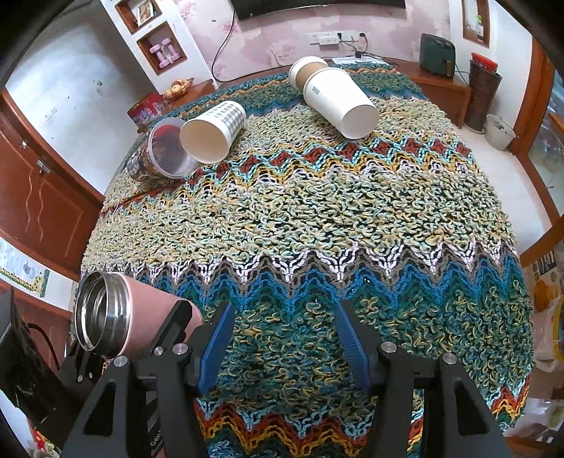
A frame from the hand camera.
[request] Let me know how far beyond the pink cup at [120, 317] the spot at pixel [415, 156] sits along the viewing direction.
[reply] It's 97mm deeper.
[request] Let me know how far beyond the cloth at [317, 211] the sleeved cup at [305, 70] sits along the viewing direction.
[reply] It's 42mm deeper.
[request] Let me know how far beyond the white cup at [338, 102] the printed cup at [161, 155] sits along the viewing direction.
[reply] It's 42mm deeper.
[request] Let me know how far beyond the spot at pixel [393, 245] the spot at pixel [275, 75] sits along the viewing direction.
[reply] It's 213mm deeper.
